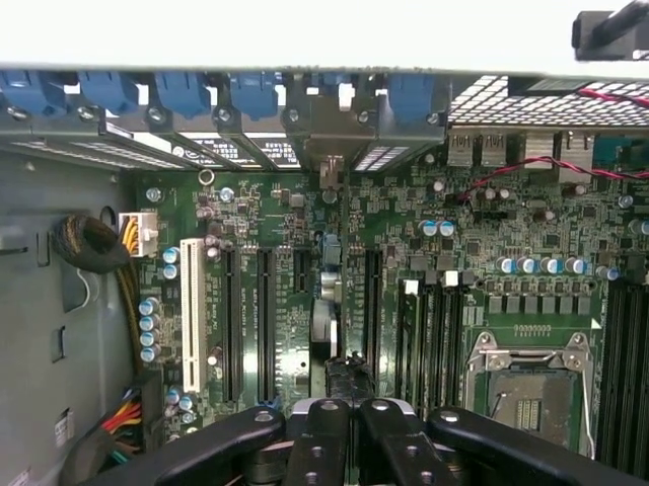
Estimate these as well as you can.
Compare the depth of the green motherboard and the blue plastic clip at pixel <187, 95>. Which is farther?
the green motherboard
